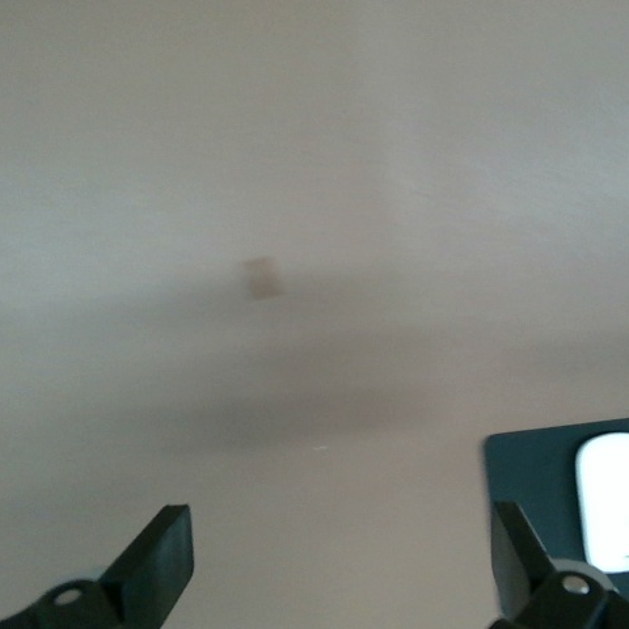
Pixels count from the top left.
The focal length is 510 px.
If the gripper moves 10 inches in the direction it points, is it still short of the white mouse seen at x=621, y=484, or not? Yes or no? No
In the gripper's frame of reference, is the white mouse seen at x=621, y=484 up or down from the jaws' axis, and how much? Down by 3.0 inches
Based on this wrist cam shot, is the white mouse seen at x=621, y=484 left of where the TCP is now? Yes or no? No
